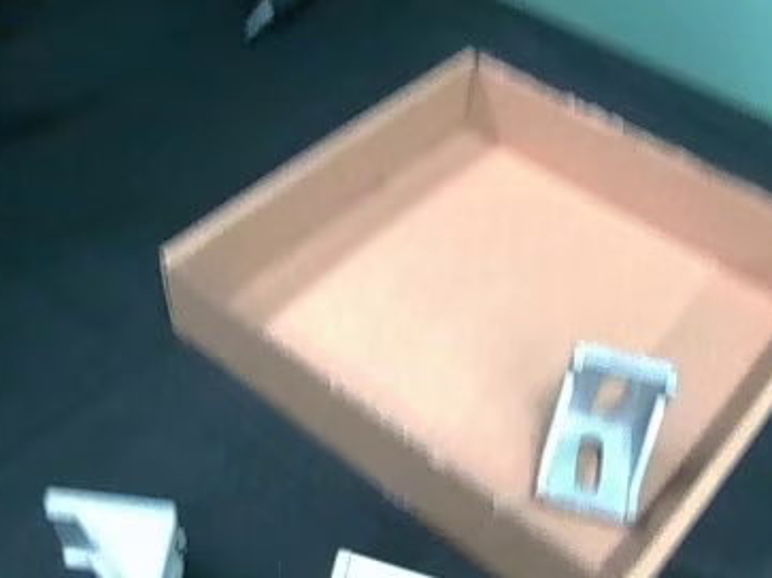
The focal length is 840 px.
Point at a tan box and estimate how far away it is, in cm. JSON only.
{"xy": [403, 287], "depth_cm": 36.1}
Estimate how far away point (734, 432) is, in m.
0.28
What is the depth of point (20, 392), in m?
0.32
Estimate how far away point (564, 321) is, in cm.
35.4
